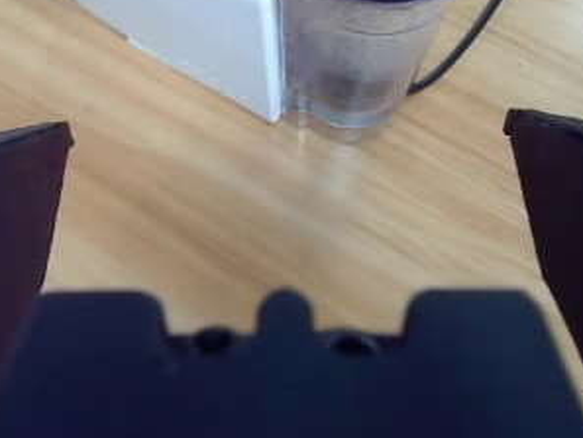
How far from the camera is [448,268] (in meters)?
0.369

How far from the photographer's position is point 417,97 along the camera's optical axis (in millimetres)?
397

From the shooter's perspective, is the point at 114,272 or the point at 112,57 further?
the point at 112,57

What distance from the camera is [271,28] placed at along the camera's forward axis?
27.6 centimetres

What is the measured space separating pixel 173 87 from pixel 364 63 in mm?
168

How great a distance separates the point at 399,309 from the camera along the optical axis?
14.27 inches

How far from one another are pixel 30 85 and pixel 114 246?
0.437 feet

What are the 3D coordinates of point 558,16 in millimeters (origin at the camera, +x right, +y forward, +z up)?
(193, 411, 146)

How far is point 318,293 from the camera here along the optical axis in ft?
1.195

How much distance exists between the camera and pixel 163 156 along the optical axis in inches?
15.14

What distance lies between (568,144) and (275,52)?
21.9 centimetres

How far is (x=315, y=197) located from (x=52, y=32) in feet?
0.738

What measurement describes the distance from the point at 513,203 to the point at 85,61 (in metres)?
0.306

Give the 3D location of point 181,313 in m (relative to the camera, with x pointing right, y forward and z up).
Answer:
(-0.067, 0.361, -0.057)

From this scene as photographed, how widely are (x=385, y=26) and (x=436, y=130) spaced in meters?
0.165

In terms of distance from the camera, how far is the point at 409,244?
0.372m

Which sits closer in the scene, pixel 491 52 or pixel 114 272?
pixel 114 272

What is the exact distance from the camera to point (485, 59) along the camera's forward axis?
40.3cm

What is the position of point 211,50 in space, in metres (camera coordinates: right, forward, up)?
(-0.048, 0.336, 0.100)

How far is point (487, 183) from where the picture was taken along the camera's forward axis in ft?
1.253
